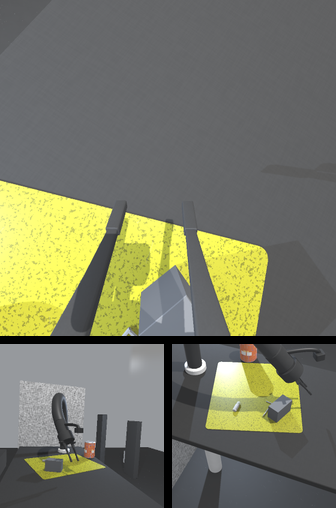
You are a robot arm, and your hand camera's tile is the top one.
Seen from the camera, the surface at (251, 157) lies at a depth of 21.8 centimetres.
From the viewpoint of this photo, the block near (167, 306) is 13.8 centimetres away.
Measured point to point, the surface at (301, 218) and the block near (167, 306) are 18.4 centimetres apart.
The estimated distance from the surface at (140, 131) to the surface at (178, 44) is 12.2 centimetres.
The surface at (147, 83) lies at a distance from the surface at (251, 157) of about 15.3 centimetres.
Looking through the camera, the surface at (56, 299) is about 17.5 centimetres away.
